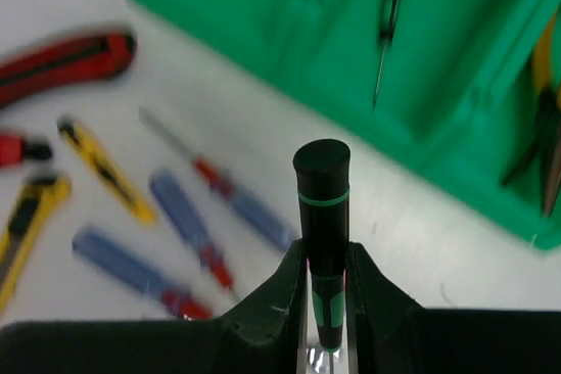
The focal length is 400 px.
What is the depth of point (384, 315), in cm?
8.1
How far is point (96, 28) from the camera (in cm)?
30.5
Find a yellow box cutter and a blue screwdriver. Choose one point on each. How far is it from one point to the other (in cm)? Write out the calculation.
Yellow box cutter: pixel (74, 133), depth ~ 30.4 cm
Blue screwdriver: pixel (185, 218), depth ~ 30.6 cm
Offset across the image ~ 10.7 cm
Depth offset = 30.6 - 30.4 = 0.2 cm
Total distance = sqrt(offset across the image**2 + depth offset**2) = sqrt(10.7**2 + 0.2**2) = 10.7 cm
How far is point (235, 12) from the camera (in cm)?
30.6
